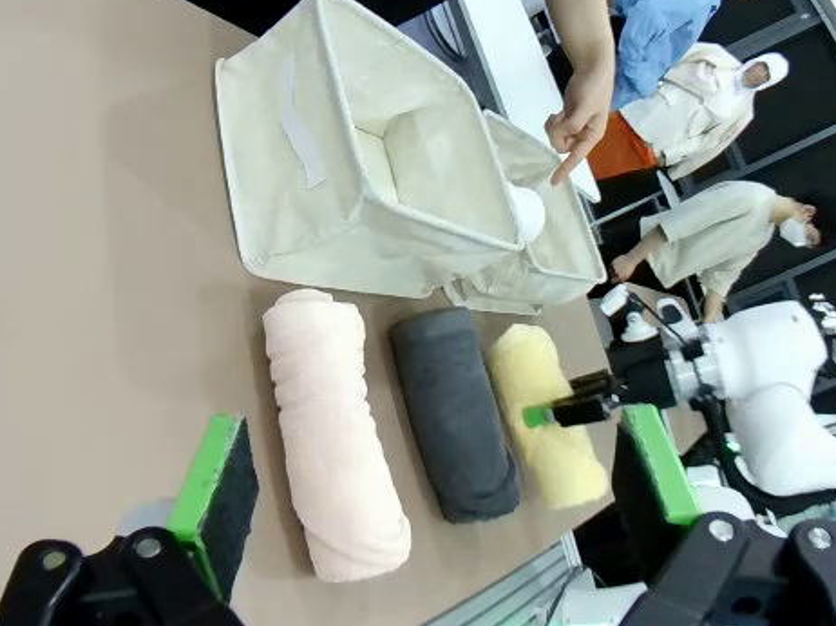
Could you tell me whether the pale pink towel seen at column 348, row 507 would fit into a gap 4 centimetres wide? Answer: no
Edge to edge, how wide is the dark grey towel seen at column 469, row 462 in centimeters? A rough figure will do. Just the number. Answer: 8
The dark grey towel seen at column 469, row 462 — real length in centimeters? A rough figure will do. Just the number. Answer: 20
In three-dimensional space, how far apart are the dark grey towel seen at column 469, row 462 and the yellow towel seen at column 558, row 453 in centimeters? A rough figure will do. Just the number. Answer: 18
